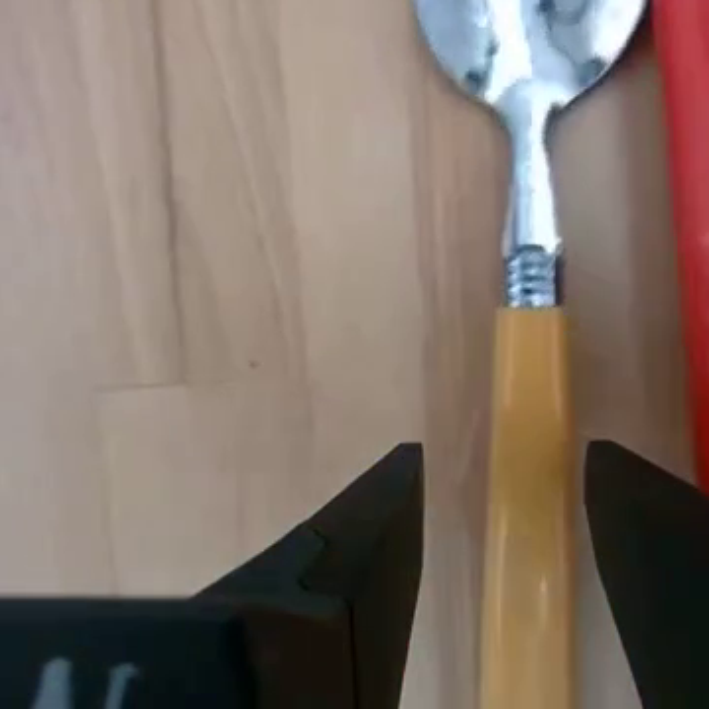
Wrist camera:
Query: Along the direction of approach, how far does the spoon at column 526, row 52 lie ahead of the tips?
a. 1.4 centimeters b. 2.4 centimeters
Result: b. 2.4 centimeters
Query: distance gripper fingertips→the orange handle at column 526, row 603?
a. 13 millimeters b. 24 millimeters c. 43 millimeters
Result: b. 24 millimeters
